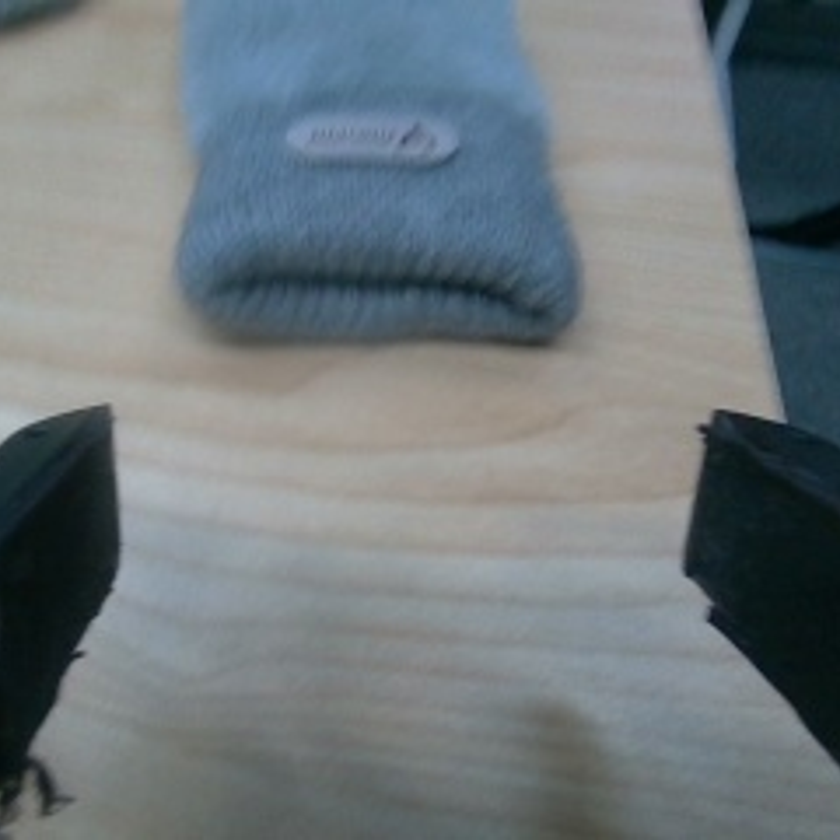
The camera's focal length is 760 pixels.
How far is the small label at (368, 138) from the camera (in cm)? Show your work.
Physical span ≈ 3.8 cm
Edge pixels: (285, 138), (456, 138)
Span in pixels = 456 − 285 = 171 px
Distance from the camera = focal length × physical span ÷ span in pixels = 760 × 3.8 ÷ 171 = 16.9 cm
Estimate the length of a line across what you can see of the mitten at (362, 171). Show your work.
Physical span ≈ 8.1 cm
Edge pixels: (197, 171), (551, 171)
Span in pixels = 551 − 197 = 354 px
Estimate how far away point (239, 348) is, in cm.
17.1
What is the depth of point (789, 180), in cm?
122.1
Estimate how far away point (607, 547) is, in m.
0.139
